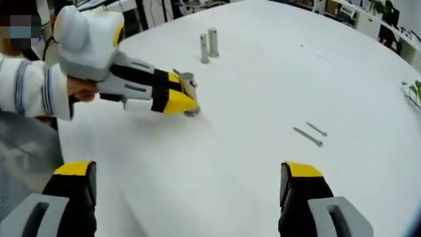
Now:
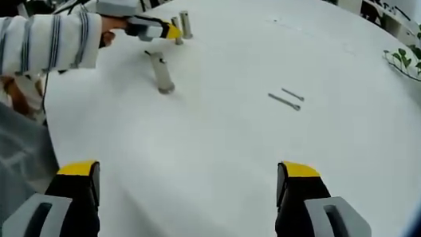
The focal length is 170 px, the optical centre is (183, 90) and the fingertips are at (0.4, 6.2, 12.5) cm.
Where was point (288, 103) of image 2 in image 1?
[311, 139]
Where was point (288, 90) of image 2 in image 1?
[312, 125]
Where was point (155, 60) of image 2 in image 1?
[185, 81]
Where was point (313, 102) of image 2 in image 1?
[335, 138]
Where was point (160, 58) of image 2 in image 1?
[191, 80]
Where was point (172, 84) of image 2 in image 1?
[198, 107]
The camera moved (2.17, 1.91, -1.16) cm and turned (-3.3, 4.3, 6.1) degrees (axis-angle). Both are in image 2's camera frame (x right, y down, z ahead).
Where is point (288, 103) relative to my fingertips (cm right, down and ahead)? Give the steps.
In image 1: (311, 139)
Lens distortion: too large to triangulate
Depth ≈ 20.6 cm
Right of the camera ≈ 14.8 cm
Down from the camera ≈ 1.9 cm
From the fingertips = (right, down, depth) - fingertips = (14.8, 1.9, 20.6) - (0.4, 6.2, 12.5) = (14.4, -4.3, 8.1) cm
Is that point where the fingertips would close? no
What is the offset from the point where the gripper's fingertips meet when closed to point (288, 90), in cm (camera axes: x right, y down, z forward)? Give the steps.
In image 1: (312, 125)
Lens distortion: too large to triangulate
Depth ≈ 22.3 cm
Right of the camera ≈ 16.0 cm
Down from the camera ≈ 0.1 cm
From the fingertips = (right, down, depth) - fingertips = (16.0, 0.1, 22.3) - (0.4, 6.2, 12.5) = (15.6, -6.1, 9.8) cm
Is that point where the fingertips would close? no
